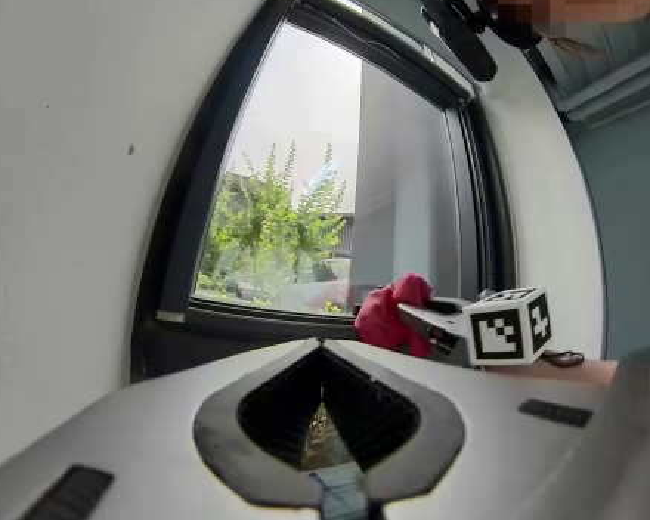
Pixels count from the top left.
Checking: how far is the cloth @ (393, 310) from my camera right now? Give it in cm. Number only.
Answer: 33.5
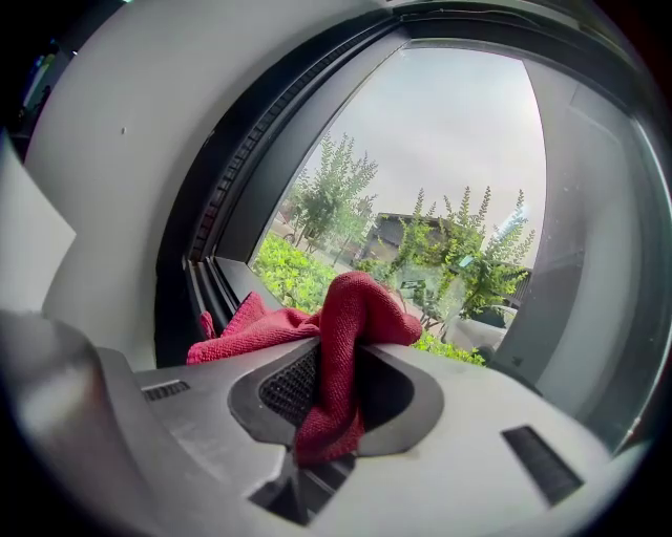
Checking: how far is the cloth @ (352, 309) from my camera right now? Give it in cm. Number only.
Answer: 9.5
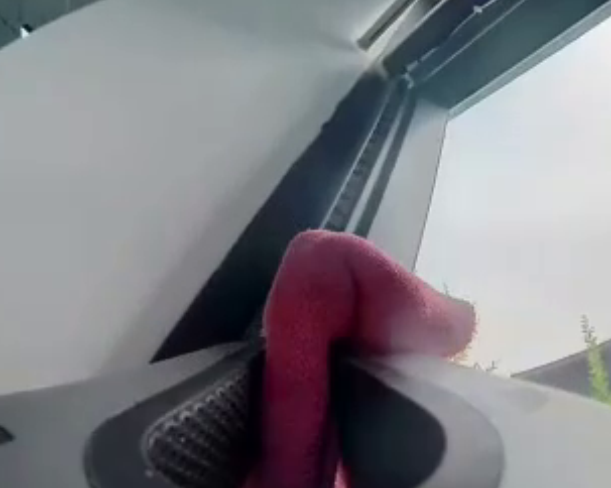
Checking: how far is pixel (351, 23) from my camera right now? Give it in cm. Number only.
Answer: 38.5
